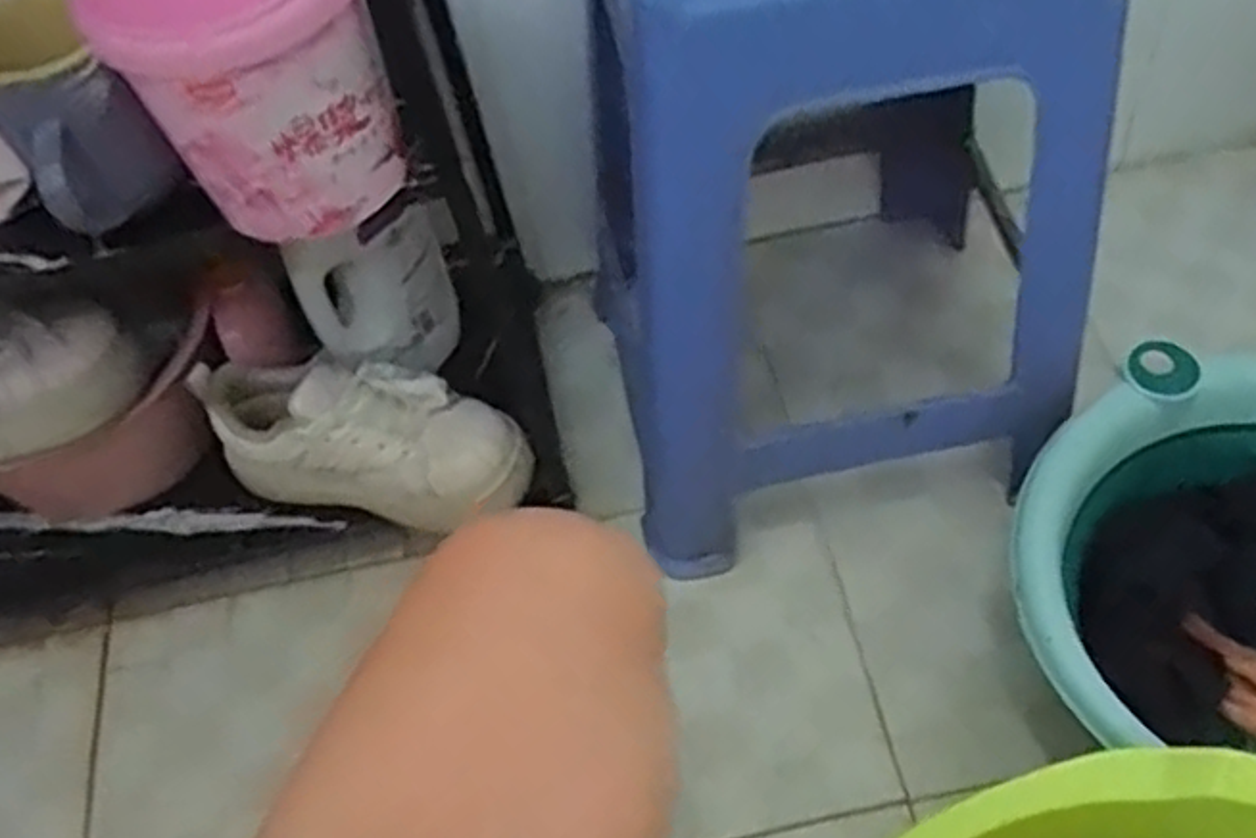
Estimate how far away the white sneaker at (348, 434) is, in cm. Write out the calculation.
Edge pixels: (204, 406), (534, 473)
Physical size parallel to the image plane ≈ 25.9 cm
Size in the image = √((534 − 204)² + (473 − 406)²) = 337 px
Focal length ≈ 1070 px
Distance = focal length × physical size / size in the image = 1070 × 25.9 / 337 = 82.2 cm
